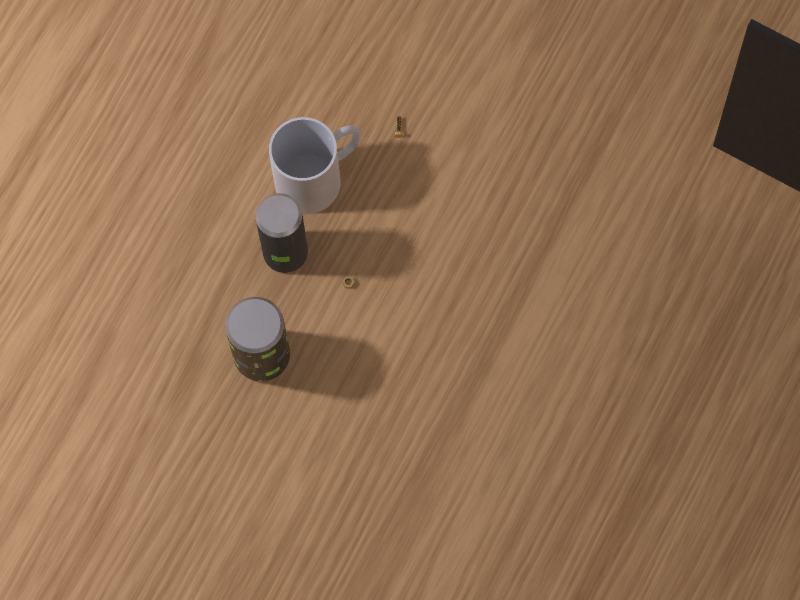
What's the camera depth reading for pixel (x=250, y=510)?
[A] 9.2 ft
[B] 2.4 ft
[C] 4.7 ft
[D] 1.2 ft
A
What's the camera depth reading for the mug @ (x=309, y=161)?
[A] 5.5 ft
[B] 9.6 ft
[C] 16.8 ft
B
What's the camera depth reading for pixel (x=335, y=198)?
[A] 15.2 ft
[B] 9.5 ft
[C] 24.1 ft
B
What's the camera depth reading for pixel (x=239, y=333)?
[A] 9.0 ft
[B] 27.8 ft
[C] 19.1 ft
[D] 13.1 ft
A
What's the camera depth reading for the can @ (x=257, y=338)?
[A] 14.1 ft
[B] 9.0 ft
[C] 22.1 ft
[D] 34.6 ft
B
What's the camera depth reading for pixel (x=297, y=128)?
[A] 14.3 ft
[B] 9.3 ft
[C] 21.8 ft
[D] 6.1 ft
B
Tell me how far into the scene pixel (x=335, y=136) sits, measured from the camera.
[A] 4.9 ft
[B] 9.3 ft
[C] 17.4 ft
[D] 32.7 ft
B
